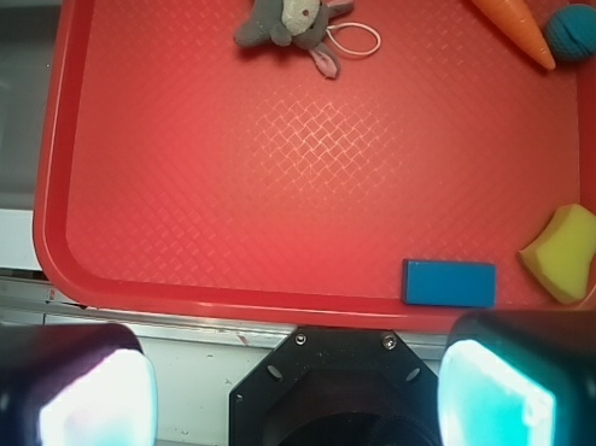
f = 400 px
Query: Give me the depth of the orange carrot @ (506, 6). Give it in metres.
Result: It's 0.281 metres away.
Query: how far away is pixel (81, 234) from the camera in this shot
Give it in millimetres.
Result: The camera is 289 millimetres from pixel (81, 234).
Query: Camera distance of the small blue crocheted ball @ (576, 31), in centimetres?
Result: Roughly 27.2 centimetres.
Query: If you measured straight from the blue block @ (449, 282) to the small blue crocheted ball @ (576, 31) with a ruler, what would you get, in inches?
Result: Roughly 8.1 inches.
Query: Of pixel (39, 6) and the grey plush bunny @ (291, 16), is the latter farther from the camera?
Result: no
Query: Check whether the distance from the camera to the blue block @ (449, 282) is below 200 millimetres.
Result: no
